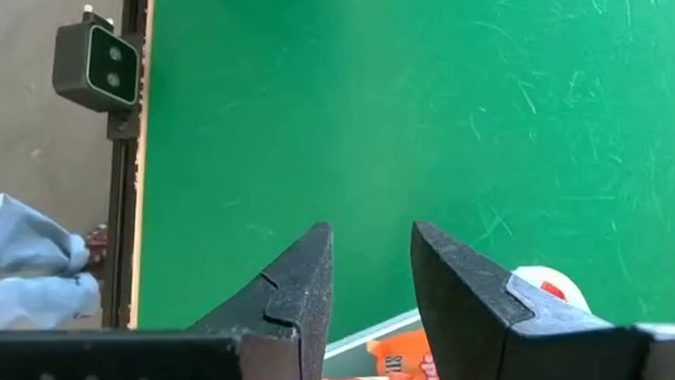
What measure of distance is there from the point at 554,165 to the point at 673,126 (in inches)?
2.88

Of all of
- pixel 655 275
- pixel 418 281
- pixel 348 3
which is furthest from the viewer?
pixel 348 3

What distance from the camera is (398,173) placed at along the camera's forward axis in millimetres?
269

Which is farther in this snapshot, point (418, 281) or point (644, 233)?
point (644, 233)

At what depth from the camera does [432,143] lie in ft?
0.88

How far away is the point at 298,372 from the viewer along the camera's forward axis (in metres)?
0.07

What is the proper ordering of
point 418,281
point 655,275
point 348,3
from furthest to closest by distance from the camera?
1. point 348,3
2. point 655,275
3. point 418,281

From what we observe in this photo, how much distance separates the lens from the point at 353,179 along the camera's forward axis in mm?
273

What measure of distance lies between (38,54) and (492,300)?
5.488 feet

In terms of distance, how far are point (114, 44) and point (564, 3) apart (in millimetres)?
302

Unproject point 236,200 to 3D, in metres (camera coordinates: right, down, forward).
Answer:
(-0.068, 0.007, 0.285)

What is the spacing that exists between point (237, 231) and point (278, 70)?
0.12 metres

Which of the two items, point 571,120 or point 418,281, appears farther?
point 571,120

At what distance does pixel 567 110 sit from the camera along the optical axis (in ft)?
0.84

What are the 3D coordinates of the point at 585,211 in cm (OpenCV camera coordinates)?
(14.8, 1.3, 24.7)

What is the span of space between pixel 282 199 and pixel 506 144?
148mm

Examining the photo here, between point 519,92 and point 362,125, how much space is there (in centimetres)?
10.3

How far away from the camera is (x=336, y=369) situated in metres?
0.21

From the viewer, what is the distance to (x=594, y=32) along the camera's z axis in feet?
0.86

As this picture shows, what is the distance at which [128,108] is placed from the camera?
11.62 inches

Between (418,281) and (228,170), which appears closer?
(418,281)

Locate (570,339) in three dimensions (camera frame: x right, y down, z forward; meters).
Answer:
(0.025, 0.016, 0.045)

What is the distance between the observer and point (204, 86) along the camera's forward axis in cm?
30.0
